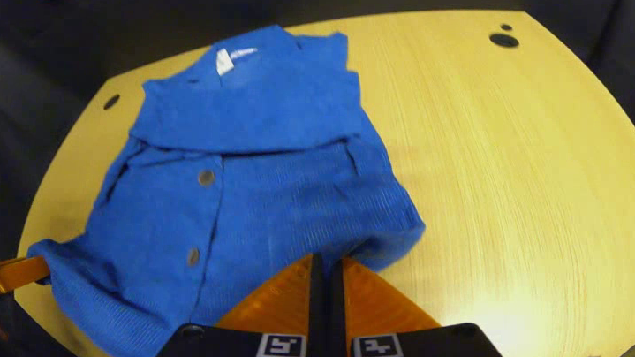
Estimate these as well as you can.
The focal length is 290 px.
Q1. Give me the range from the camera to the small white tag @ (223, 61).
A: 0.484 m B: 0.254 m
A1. A

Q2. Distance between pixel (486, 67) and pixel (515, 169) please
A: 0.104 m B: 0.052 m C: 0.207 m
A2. C

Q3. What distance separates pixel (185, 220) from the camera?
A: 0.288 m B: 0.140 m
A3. A

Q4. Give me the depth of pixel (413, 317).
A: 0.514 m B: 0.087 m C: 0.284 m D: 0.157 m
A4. B

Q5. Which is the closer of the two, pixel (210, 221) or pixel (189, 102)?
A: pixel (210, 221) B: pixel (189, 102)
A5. A

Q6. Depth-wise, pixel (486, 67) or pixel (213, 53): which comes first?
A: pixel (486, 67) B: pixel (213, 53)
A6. A

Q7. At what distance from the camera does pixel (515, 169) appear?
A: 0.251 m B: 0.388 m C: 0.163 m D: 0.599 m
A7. A

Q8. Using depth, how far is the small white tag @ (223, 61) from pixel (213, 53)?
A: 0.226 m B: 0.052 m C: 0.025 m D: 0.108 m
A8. B

